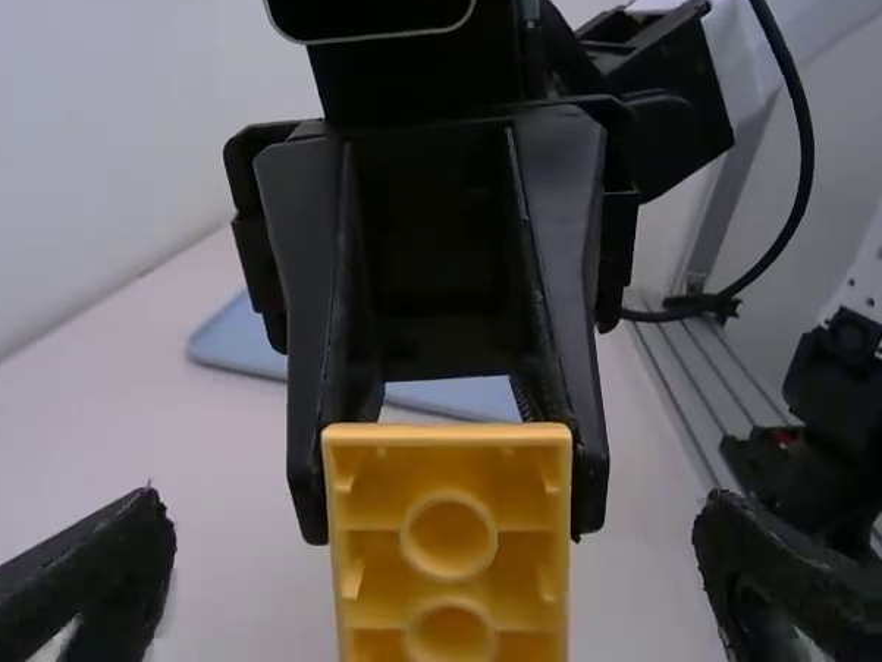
Input: Please give the three-axis offset from the jaws to the yellow plastic block. Give it in centimeters. Roughly is fine. Don't use digits.
Output: Right: zero centimetres, up: two centimetres, back: two centimetres.
